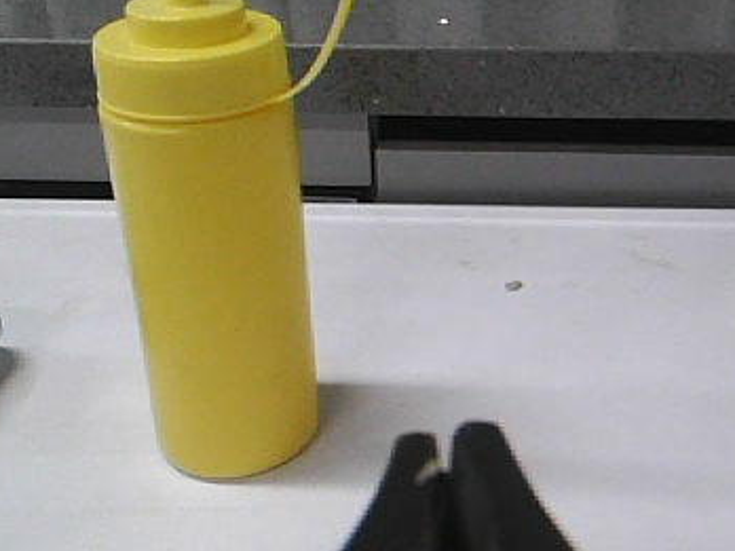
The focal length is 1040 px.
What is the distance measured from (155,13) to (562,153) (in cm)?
31.5

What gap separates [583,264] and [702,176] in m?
0.107

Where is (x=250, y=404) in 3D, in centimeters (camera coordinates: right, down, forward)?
(-4.3, 4.8, 39.4)

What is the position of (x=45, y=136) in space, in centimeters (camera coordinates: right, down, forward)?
(-18.8, -8.2, 62.5)

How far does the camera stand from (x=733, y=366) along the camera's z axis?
0.454m

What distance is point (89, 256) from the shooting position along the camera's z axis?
57.2 cm

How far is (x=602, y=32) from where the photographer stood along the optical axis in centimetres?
57.1

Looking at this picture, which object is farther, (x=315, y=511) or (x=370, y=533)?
(x=315, y=511)

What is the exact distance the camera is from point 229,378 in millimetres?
386

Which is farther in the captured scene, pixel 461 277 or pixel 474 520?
pixel 461 277

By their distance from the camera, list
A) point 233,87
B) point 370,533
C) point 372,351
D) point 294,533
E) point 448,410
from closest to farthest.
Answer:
point 370,533 < point 233,87 < point 294,533 < point 448,410 < point 372,351

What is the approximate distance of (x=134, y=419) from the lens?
442 mm

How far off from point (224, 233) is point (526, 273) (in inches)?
8.59

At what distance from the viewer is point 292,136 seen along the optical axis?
14.07 inches

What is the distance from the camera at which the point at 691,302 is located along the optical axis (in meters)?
0.501

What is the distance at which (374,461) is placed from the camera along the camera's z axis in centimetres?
41.2

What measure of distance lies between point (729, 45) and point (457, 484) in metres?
0.504

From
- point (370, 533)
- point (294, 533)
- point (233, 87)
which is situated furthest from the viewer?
point (294, 533)

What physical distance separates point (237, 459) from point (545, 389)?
13.4cm

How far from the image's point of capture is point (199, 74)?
32.7cm

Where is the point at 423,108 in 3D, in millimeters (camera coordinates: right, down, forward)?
(31, -92, 571)

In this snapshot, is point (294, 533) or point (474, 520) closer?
point (474, 520)

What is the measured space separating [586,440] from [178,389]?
160 mm
